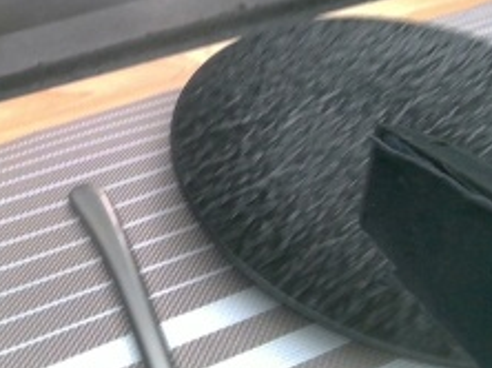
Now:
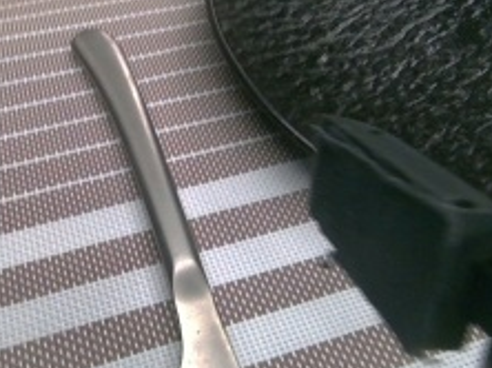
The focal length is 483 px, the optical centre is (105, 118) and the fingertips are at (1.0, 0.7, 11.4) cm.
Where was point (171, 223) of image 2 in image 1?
[156, 354]
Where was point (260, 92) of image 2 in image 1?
[217, 234]
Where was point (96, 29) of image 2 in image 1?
[88, 182]
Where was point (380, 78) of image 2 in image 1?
[322, 204]
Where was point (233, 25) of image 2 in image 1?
[195, 175]
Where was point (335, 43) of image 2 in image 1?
[283, 176]
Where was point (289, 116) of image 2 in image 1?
[241, 254]
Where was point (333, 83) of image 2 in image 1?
[281, 215]
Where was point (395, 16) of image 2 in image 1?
[332, 144]
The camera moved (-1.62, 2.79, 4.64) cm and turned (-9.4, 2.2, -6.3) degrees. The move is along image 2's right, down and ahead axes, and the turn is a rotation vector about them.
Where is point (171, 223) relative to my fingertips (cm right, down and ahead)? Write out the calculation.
Match in image 1: (156, 354)
Lens distortion: small
Corrected for the turn = (156, 354) rotated by (9.4, -2.2, 6.3) degrees = (114, 265)
Disparity in x = 114 − 171 = -57 px
Pixels from centre = 114 − 105 = 9 px
Depth = (focal length × move right − pixels from centre × move ahead) ÷ disparity = (483 × (-1.62) − 9 × 4.64) ÷ (-57) = (-782.46 − 41.76) ÷ (-57) = -824.22 ÷ (-57) = 14.5 cm
Right of the camera = (x − centre x) × depth ÷ focal length = (171 − 105) × 14.5 ÷ 483 = 2.0 cm
Down from the camera = (y − centre y) × depth ÷ focal length = (223 − 118) × 14.5 ÷ 483 = 3.2 cm
From the fingertips = (right, down, depth) − fingertips = (2.0, 3.2, 14.5) − (1.0, 0.7, 11.4) = (1.0, 2.5, 3.1) cm
Between the fingers? no
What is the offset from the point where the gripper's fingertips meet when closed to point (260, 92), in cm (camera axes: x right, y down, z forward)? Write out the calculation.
Match in image 1: (217, 234)
Lens distortion: small
Corrected for the turn = (217, 234) rotated by (9.4, -2.2, 6.3) degrees = (186, 162)
Disparity in x = 186 − 260 = -74 px
Pixels from centre = 186 − 105 = 81 px
Depth = (focal length × move right − pixels from centre × move ahead) ÷ disparity = (483 × (-1.62) − 81 × 4.64) ÷ (-74) = (-782.46 − 375.84) ÷ (-74) = -1158.3 ÷ (-74) = 15.7 cm
Right of the camera = (x − centre x) × depth ÷ focal length = (260 − 105) × 15.7 ÷ 483 = 5.0 cm
Down from the camera = (y − centre y) × depth ÷ focal length = (92 − 118) × 15.7 ÷ 483 = -0.8 cm
From the fingertips = (right, down, depth) − fingertips = (5.0, -0.8, 15.7) − (1.0, 0.7, 11.4) = (4.0, -1.5, 4.3) cm
Between the fingers? no
